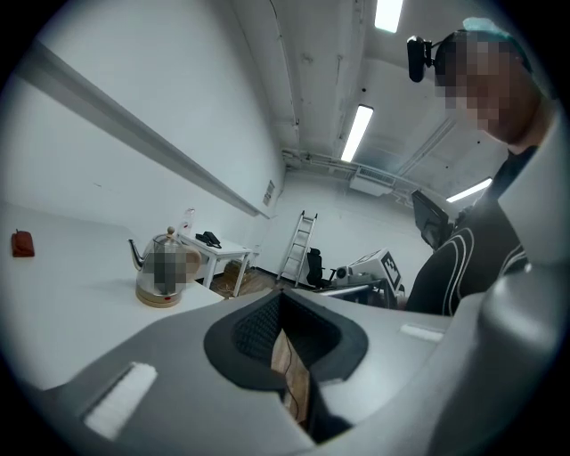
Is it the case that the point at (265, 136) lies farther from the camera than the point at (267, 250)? No.
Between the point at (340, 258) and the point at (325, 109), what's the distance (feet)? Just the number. 10.8
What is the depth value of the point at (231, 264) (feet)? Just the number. 7.9
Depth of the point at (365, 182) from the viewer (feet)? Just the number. 9.3
